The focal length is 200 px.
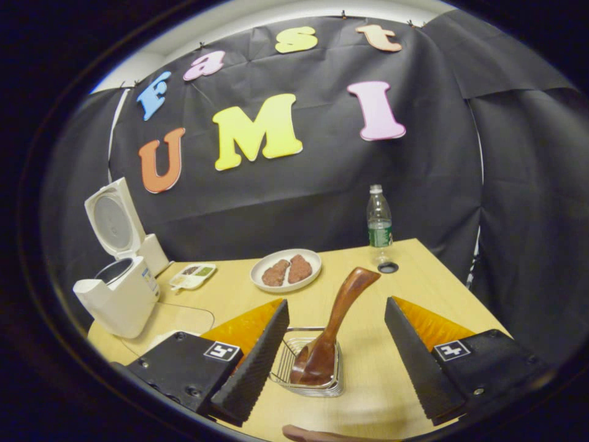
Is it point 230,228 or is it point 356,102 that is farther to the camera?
point 230,228

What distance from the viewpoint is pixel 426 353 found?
0.053m

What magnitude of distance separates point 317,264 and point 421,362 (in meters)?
0.456

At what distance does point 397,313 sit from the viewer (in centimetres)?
10.3

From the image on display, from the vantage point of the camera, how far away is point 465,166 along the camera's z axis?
0.531 m

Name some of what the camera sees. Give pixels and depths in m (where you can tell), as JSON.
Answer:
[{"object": "small wire chopstick holder", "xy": [307, 383]}, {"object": "pale wood table", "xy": [419, 276], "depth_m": 0.358}, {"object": "long-handled spoon", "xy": [333, 325], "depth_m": 0.174}]

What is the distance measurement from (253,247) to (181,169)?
1.604 ft

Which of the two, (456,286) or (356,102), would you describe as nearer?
(456,286)

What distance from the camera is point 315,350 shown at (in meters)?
0.161

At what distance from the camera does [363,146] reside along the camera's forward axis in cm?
59.2

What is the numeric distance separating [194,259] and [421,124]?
113.3 cm

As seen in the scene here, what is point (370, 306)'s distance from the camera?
31.9 cm

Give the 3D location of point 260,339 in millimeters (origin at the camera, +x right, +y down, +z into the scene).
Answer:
(-22, 72, 88)

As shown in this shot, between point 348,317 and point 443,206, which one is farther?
point 443,206

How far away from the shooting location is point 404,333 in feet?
0.272

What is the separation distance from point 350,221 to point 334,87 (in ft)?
1.915

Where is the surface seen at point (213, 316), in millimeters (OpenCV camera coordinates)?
(-201, 242, 377)

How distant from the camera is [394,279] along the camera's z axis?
37.7cm
